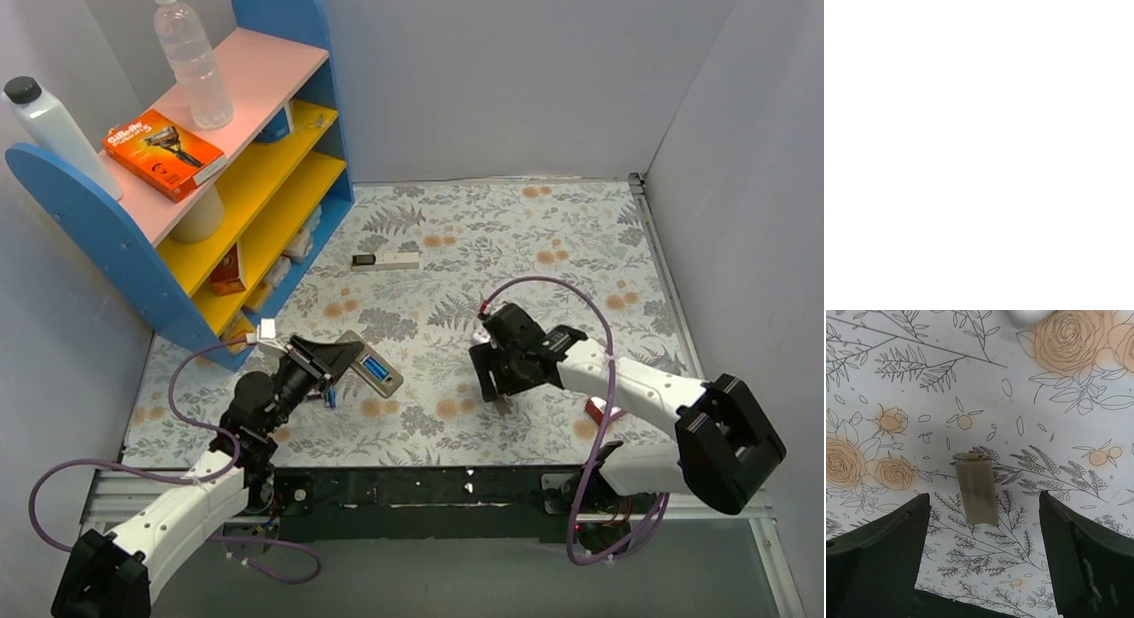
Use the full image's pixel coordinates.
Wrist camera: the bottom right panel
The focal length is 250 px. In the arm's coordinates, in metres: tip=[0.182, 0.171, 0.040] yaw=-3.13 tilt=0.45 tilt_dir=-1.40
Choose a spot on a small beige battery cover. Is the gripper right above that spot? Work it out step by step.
Small beige battery cover: pixel (978, 493)
Spot straight below the gripper: (987, 482)
Error right in the image ≈ -0.006 m
Error up in the image ≈ -0.009 m
Image right, in the arm's axes = (cos(yaw), sin(yaw)) = (cos(-3.13), sin(-3.13)) = (-1.000, -0.012)
Image up, in the arm's axes = (-sin(yaw), cos(yaw)) = (0.012, -1.000)
Move = error right × image right + error up × image up = -0.006 × (-1.000, -0.012) + (-0.009) × (0.012, -1.000) = (0.006, 0.009) m
New position = tip + move = (0.182, 0.171) + (0.006, 0.009) = (0.188, 0.180) m
Length of the move = √(0.006² + 0.009²) = 0.011 m
Lined up (within 0.02 m)? 0.011 < 0.02, so yes
